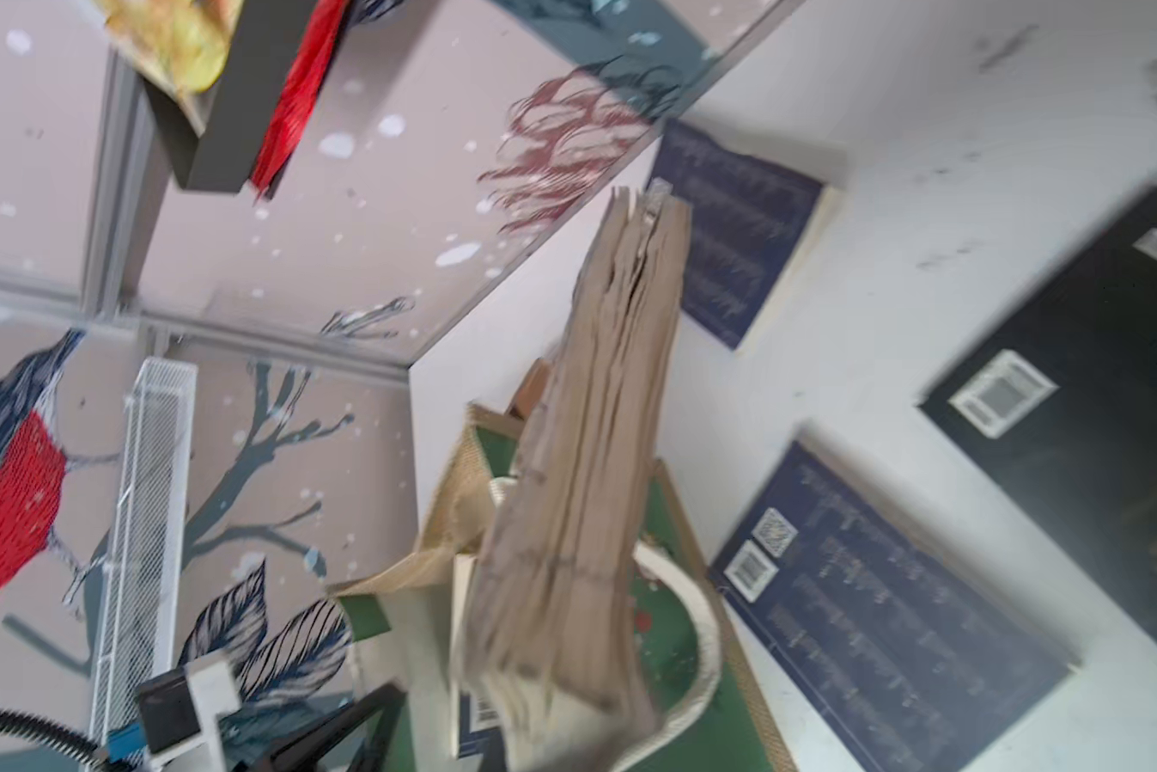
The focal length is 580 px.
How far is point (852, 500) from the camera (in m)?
0.379
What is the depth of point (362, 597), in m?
0.394
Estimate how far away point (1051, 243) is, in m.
0.328
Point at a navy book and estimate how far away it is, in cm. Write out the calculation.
Position in the image: (914, 665)
Edges: (799, 688), (931, 556)
Span in the image = √((931 − 799)² + (688 − 556)²) = 187 px
Actual span ≈ 12.3 cm
Depth = focal length × actual span ÷ span in the image = 580 × 12.3 ÷ 187 = 38.1 cm
